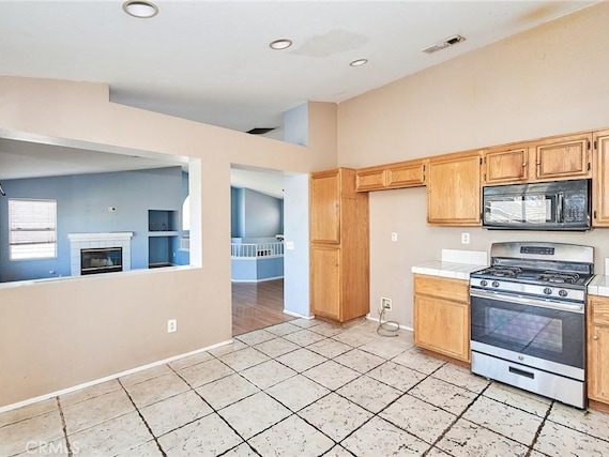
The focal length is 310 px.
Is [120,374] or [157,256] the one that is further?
[157,256]

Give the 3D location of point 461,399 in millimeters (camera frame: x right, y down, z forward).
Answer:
(1227, 1337, 2448)

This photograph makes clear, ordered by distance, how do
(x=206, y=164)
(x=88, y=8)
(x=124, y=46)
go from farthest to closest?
1. (x=206, y=164)
2. (x=124, y=46)
3. (x=88, y=8)

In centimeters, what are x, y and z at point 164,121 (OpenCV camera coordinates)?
(-141, -107, 315)

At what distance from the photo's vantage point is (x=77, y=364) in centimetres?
269

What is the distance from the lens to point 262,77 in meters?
3.25

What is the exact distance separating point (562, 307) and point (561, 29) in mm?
2429

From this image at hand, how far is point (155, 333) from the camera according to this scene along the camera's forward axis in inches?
123

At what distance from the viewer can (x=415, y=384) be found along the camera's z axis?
106 inches

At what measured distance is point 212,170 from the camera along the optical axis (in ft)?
11.4

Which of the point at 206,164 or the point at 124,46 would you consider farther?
the point at 206,164

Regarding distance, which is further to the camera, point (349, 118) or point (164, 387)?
point (349, 118)

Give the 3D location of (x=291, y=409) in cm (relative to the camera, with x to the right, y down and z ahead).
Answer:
(-10, 135, 235)

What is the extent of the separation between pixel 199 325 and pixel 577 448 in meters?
3.21

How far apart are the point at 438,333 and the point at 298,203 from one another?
99.1 inches

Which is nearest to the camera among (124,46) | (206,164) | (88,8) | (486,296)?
(88,8)

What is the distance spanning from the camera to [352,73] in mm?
3517

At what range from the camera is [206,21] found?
2.13 meters

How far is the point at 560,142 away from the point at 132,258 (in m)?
9.13

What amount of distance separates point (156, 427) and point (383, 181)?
329 centimetres

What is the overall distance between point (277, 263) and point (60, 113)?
6.10m

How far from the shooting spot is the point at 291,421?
87.2 inches

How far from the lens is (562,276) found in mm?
2541
